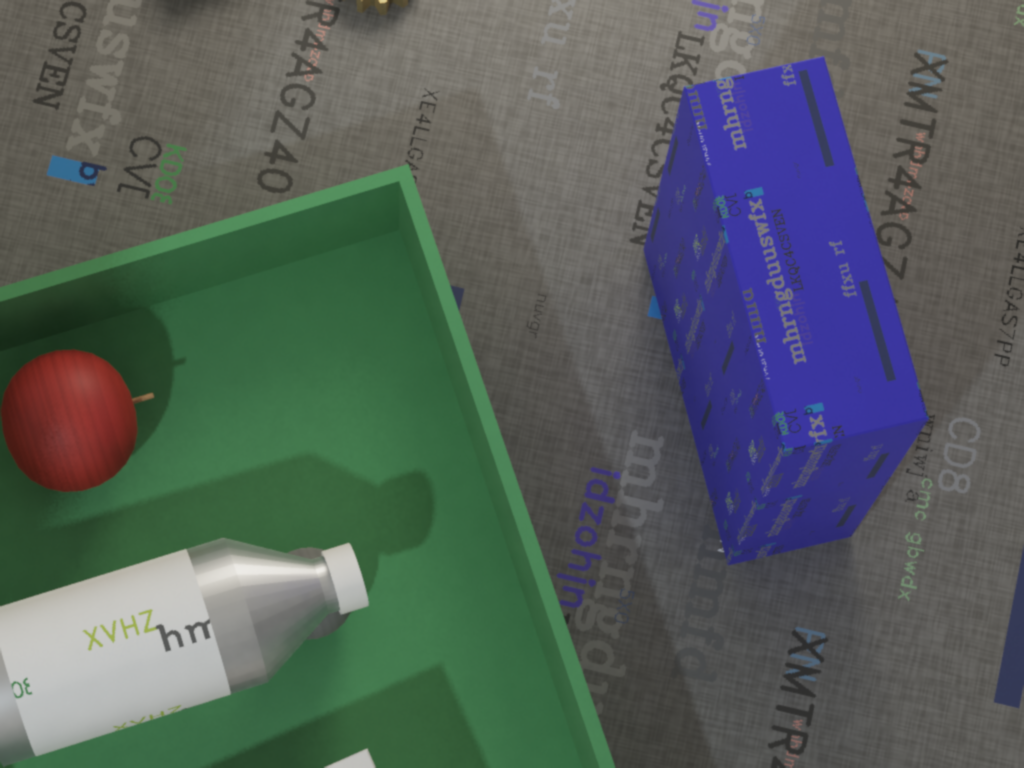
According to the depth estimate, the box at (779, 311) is 4.0 ft from the camera.
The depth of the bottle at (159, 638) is 4.3 ft.
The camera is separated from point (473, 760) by 4.6 ft.
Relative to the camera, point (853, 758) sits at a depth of 4.6 ft.
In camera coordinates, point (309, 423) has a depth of 4.7 ft.
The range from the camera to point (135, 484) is 4.7 ft.
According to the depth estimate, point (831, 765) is 4.6 ft from the camera.
